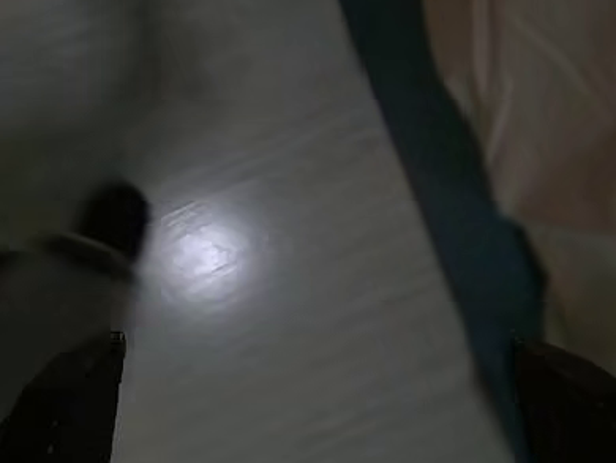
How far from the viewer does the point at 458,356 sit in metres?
0.682

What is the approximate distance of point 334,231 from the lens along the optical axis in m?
0.635

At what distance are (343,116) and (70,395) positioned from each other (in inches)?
21.98

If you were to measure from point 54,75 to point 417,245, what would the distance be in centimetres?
38.3

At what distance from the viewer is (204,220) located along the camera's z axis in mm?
619

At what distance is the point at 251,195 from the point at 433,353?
253 millimetres

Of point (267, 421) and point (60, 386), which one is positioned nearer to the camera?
point (60, 386)

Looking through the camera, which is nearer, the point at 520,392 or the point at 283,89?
the point at 520,392

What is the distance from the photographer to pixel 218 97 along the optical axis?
24.10 inches

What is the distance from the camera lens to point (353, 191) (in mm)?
629

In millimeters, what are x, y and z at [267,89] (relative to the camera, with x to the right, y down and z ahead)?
(-38, -132, 605)

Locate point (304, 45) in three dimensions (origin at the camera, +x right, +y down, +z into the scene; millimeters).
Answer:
(-5, -172, 604)

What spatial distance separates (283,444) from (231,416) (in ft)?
0.230

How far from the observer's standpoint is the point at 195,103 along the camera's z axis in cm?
61.1

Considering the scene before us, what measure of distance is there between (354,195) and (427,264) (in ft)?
0.332

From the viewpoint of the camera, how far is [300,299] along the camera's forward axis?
647 mm

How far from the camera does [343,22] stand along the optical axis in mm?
613

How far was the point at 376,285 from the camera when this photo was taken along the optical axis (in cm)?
64.6

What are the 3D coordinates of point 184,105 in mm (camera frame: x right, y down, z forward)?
(-119, -120, 612)

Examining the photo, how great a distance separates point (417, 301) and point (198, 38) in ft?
1.093

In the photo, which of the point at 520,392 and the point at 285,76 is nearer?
the point at 520,392
